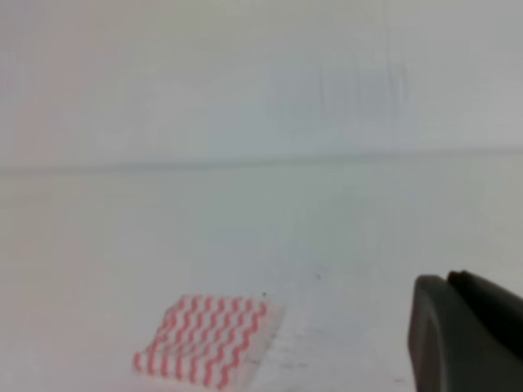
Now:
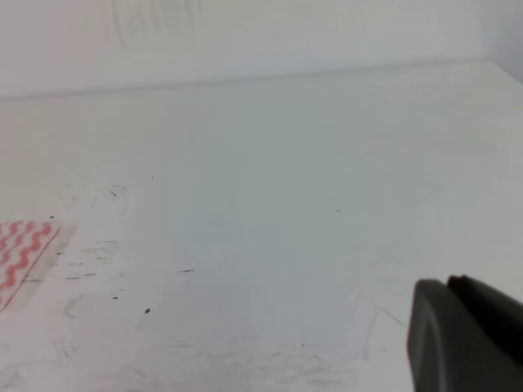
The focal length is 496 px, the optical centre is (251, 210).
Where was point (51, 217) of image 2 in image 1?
[264, 294]
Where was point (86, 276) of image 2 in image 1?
[297, 366]
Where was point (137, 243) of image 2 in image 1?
[342, 339]
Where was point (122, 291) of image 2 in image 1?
[330, 390]
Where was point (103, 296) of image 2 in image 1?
[313, 391]
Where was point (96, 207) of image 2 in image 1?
[303, 291]
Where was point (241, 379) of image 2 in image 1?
out of view
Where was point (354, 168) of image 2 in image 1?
out of view
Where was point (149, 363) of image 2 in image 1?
out of view
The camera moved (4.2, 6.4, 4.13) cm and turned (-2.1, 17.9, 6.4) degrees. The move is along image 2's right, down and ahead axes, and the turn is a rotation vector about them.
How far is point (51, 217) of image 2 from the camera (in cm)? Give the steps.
Match in image 1: (264, 294)
Lens distortion: small
With the camera's turn undone = (264, 294) rotated by (2.1, -17.9, -6.4) degrees = (115, 285)
Shift in y = 285 - 217 = 68 px
Pixels from centre = 285 - 210 = 75 px
Depth = (focal length · move down - pixels from centre · move ahead) / shift = (496 · 6.4 - 75 · 4.13) / 68 = (3174.4 - 309.75) / 68 = 2864.65 / 68 = 42.1 cm
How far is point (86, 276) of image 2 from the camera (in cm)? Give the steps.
Match in image 1: (297, 366)
Lens distortion: small
With the camera's turn undone = (297, 366) rotated by (2.1, -17.9, -6.4) degrees = (157, 351)
Shift in y = 351 - 276 = 75 px
Pixels from centre = 351 - 210 = 141 px
Depth = (focal length · move down - pixels from centre · move ahead) / shift = (496 · 6.4 - 141 · 4.13) / 75 = (3174.4 - 582.33) / 75 = 2592.07 / 75 = 34.6 cm
